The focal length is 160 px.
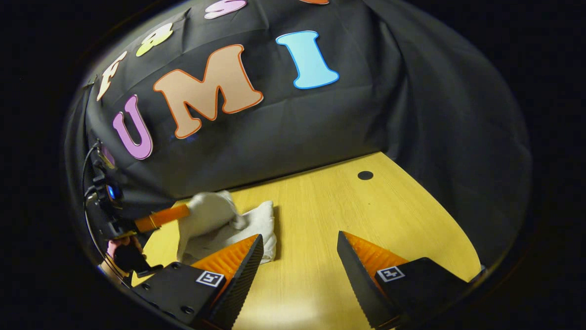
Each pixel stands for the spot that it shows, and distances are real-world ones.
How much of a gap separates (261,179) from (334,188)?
31.2 cm

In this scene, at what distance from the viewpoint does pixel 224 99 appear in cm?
48.8

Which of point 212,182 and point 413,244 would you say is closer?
point 413,244

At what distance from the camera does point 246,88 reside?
48.4cm

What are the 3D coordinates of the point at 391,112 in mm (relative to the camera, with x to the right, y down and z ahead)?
(402, -253, 529)

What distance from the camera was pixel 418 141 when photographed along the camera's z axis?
1.682 ft

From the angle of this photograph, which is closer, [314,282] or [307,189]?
[314,282]

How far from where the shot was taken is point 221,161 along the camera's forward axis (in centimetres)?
59.5

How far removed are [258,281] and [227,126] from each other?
1.832 feet

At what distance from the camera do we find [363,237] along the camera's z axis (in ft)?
0.974

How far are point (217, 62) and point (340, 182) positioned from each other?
0.665 meters

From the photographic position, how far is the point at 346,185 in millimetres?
488

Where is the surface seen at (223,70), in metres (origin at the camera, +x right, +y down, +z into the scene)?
(-0.253, -0.385, 0.432)

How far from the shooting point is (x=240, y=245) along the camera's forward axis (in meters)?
0.120

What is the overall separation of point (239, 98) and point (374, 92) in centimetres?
50.6

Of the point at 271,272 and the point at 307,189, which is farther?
the point at 307,189

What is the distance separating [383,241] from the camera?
0.872 feet

